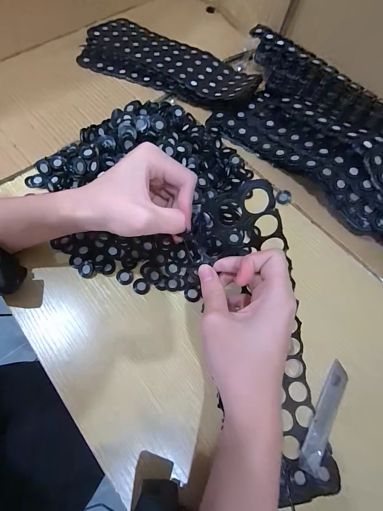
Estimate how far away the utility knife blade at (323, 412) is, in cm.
23.7
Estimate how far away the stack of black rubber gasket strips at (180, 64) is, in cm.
41.0
